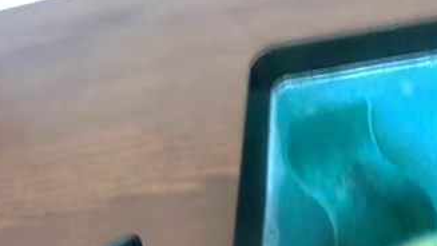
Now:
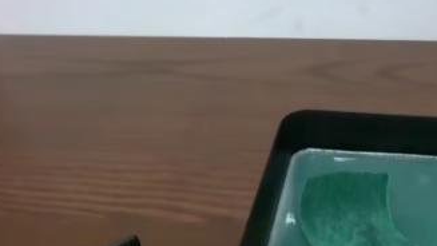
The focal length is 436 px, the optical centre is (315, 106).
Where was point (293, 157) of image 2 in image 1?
[272, 94]
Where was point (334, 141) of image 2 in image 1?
[310, 65]
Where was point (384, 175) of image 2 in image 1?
[363, 104]
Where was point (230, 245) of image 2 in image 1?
[232, 204]
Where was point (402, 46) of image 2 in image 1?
out of view
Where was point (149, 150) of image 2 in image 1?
[131, 121]
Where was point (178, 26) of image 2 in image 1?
out of view
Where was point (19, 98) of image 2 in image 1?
out of view
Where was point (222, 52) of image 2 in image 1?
out of view
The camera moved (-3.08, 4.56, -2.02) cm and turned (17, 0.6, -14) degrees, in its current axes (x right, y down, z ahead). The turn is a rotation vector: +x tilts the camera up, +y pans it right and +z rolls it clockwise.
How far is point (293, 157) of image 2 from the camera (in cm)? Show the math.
Match in image 1: (272, 94)
Lens distortion: small
With the camera's turn undone = (272, 94) rotated by (-17, -0.6, 14) degrees = (254, 214)
Parallax in y = 214 - 157 = 57 px
Pixels from centre = 214 - 106 = 108 px
Depth = (focal length × move down - pixels from centre × move ahead) / parallax = (436 × 4.56 - 108 × (-2.02)) / 57 = (1988.16 - (-218.16)) / 57 = 2206.32 / 57 = 38.7 cm
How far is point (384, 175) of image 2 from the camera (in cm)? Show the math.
Match in image 1: (363, 104)
Lens distortion: small
With the camera's turn undone = (363, 104) rotated by (-17, -0.6, 14) degrees = (343, 248)
Parallax in y = 248 - 175 = 73 px
Pixels from centre = 248 - 106 = 142 px
Depth = (focal length × move down - pixels from centre × move ahead) / parallax = (436 × 4.56 - 142 × (-2.02)) / 73 = (1988.16 - (-286.84)) / 73 = 2275 / 73 = 31.2 cm
